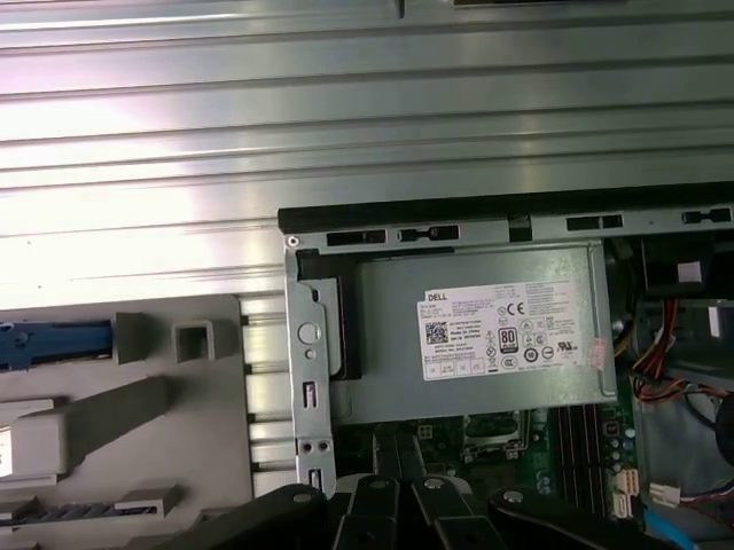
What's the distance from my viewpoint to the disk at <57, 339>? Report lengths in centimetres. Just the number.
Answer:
26.8
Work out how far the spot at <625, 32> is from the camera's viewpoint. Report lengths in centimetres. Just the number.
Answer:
39.2
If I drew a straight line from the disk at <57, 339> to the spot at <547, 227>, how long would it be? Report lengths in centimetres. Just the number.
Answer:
28.1
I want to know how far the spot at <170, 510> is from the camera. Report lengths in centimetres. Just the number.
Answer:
34.2
